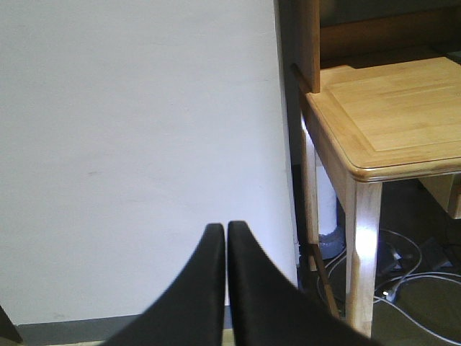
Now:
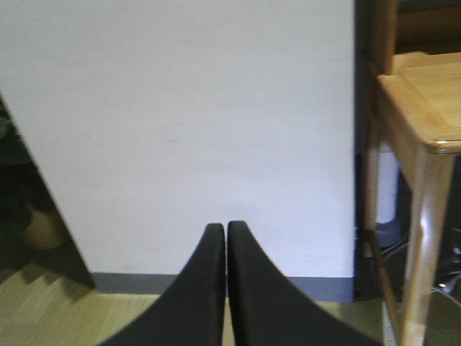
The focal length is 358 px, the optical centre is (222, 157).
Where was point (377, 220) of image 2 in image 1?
[319, 232]
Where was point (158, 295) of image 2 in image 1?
[96, 339]
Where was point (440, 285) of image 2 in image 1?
[383, 293]
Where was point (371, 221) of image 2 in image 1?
[313, 235]
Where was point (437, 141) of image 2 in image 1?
[363, 169]
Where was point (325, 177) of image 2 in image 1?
[263, 199]
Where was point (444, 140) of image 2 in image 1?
[370, 168]
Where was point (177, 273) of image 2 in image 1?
[115, 314]
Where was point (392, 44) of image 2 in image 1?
[317, 61]
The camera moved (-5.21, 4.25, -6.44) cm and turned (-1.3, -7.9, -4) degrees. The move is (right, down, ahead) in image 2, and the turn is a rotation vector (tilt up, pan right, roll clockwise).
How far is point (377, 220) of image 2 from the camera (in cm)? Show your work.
In image 1: (319, 232)
Lens distortion: small
With the camera's turn undone = (319, 232) rotated by (1.3, 7.9, 4) degrees = (368, 236)
Parallax in y = 236 − 220 = 16 px
Pixels from centre = 236 − 157 = 79 px
Depth = (focal length × move down − pixels from centre × move ahead) ÷ parallax = (358 × 4.25 − 79 × (-6.44)) ÷ 16 = (1521.5 − (-508.76)) ÷ 16 = 2030.26 ÷ 16 = 126.9 cm
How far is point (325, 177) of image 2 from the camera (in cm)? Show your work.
In image 1: (263, 199)
Lens distortion: small
With the camera's turn undone = (263, 199) rotated by (1.3, 7.9, 4) degrees = (311, 196)
Parallax in y = 196 − 177 = 19 px
Pixels from centre = 196 − 157 = 39 px
Depth = (focal length × move down − pixels from centre × move ahead) ÷ parallax = (358 × 4.25 − 39 × (-6.44)) ÷ 19 = (1521.5 − (-251.16)) ÷ 19 = 1772.66 ÷ 19 = 93.3 cm
